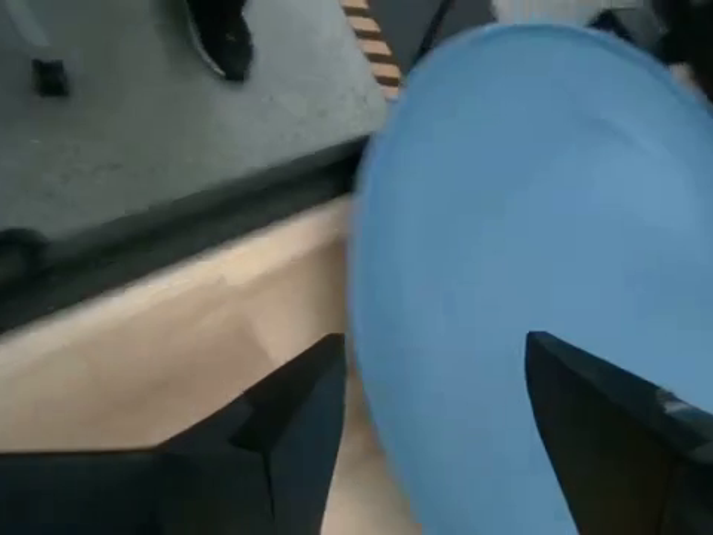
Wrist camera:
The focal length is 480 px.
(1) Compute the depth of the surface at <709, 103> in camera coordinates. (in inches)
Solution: 10.6 in
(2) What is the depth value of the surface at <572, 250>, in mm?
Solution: 198 mm
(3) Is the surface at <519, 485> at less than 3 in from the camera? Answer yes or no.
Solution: no
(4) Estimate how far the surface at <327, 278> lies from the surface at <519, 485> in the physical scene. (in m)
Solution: 0.097 m
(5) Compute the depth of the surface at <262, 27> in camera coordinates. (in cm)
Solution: 17.0 cm
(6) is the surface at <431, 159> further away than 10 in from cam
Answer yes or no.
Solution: no
